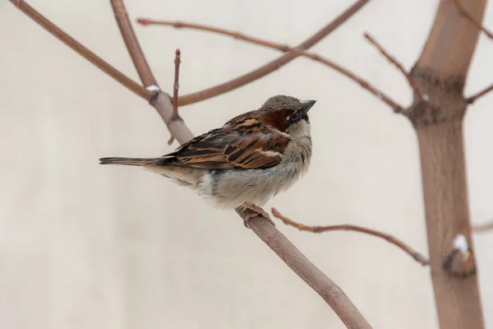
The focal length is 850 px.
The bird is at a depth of 0.55 metres.
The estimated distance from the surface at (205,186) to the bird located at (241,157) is 0.03 metres.
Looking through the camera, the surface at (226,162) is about 0.55 metres away.
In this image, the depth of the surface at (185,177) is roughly 0.55 metres.
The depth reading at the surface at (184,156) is 0.54 metres.
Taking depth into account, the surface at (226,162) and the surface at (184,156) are 0.03 metres apart.
